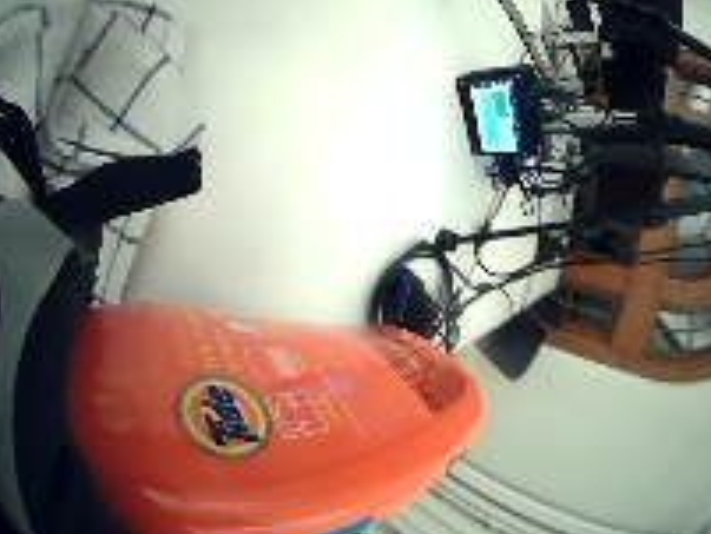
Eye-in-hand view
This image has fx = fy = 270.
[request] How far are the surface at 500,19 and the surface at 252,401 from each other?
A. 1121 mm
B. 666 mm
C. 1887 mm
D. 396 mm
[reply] B
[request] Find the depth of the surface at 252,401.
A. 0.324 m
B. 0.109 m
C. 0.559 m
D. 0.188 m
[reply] B
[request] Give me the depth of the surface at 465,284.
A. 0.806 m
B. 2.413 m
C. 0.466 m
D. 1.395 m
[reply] C
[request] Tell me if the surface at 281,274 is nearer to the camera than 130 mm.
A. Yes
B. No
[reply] B
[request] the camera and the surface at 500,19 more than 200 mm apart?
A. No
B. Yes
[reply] B
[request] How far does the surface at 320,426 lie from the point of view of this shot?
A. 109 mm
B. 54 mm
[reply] A
